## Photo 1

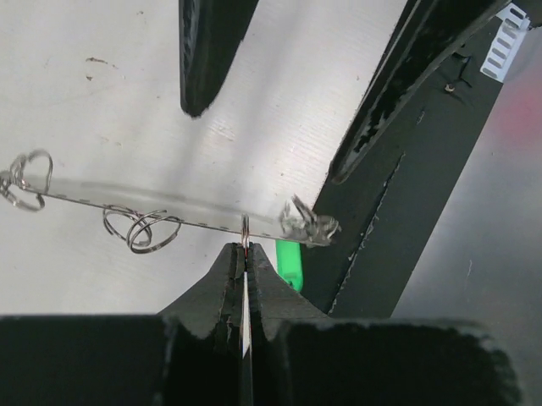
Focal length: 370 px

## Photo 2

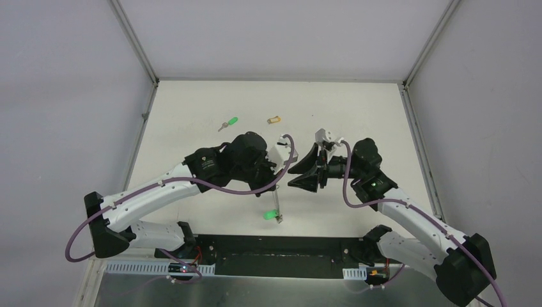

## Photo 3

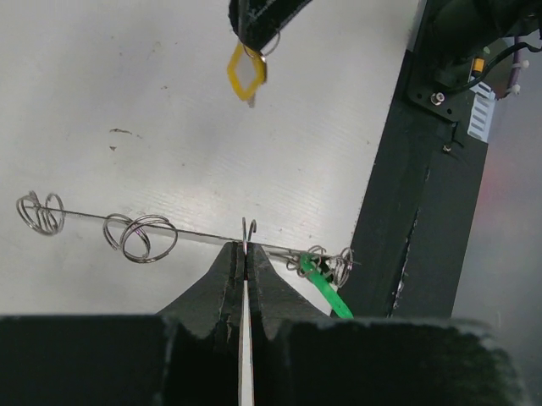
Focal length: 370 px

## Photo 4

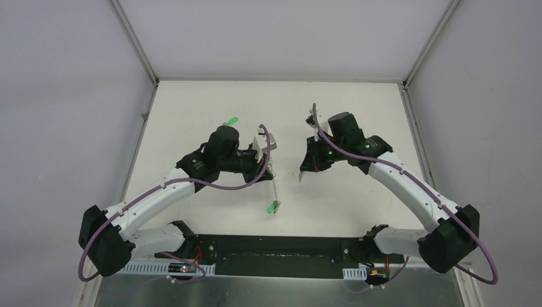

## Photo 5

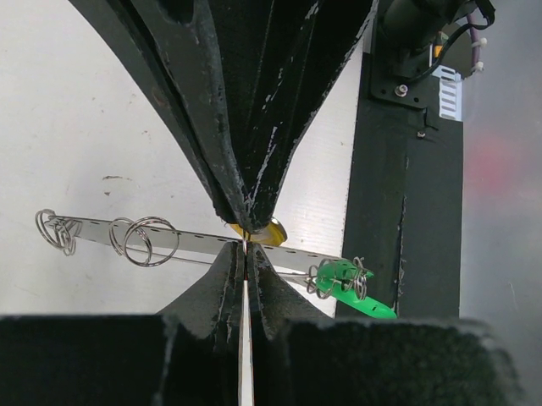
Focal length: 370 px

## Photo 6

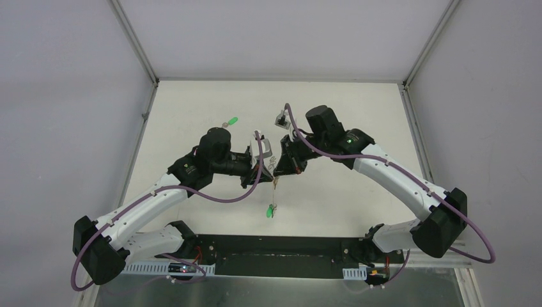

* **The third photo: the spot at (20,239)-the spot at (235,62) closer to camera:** spot at (235,62)
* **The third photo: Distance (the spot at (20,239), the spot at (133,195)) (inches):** 3.7
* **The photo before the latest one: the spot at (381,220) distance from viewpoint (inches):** 15.2
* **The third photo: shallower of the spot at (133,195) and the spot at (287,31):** spot at (133,195)
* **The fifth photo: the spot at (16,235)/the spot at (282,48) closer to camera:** spot at (282,48)
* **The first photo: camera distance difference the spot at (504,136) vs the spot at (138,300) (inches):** 2.1
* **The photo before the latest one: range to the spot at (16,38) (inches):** 14.1
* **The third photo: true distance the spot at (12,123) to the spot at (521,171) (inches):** 20.7
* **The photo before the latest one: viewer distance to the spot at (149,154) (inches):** 14.0
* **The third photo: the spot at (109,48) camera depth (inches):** 12.4
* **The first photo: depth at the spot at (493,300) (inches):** 16.3
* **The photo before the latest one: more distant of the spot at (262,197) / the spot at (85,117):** spot at (85,117)
